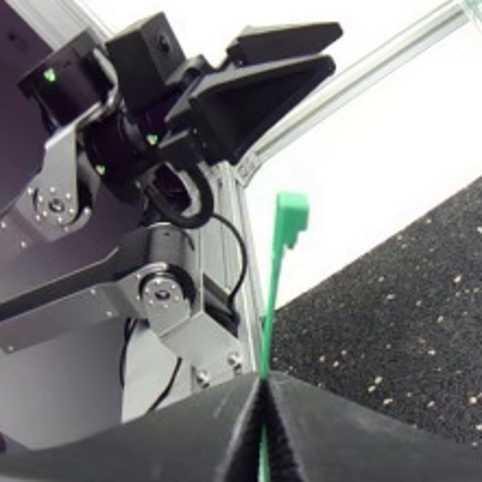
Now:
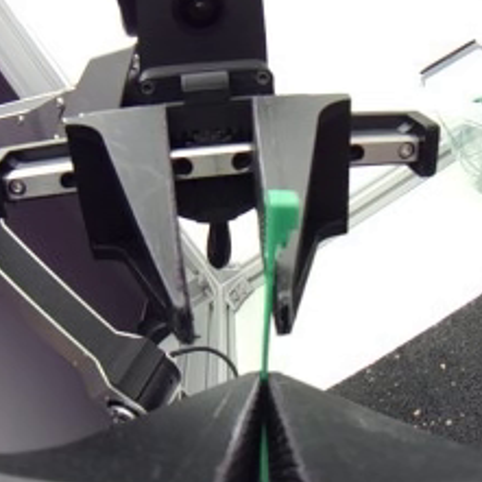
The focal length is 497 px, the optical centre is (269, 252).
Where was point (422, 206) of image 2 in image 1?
[434, 69]
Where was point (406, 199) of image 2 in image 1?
[417, 62]
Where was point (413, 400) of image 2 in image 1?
[452, 266]
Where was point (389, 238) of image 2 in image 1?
[404, 102]
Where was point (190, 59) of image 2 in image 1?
moved
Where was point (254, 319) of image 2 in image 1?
[266, 194]
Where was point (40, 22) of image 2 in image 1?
out of view
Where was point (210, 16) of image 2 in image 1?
moved
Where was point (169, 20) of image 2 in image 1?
moved
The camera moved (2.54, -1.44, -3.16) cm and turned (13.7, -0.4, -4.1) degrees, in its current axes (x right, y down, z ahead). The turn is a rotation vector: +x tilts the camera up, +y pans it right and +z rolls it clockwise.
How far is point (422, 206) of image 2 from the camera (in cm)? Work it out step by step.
In image 1: (434, 69)
Lens distortion: too large to triangulate
Depth ≈ 73.2 cm
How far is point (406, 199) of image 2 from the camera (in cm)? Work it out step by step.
In image 1: (417, 62)
Lens distortion: too large to triangulate
Depth ≈ 78.0 cm
